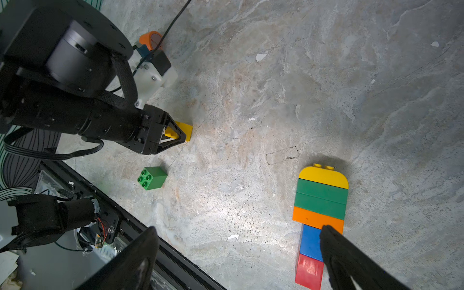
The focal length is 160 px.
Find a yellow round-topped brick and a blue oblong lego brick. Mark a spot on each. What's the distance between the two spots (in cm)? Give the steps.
Yellow round-topped brick: pixel (315, 173), depth: about 23.5 cm
Blue oblong lego brick: pixel (310, 244), depth: about 22.8 cm
Difference in the image plane: about 9.1 cm
Depth difference = 23.5 - 22.8 = 0.7 cm
Total distance = sqrt(difference in the image plane^2 + depth difference^2) = sqrt(9.1^2 + 0.7^2) = 9.1 cm
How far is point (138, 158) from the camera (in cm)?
39.3
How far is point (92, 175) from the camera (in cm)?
43.9
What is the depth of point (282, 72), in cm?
29.6
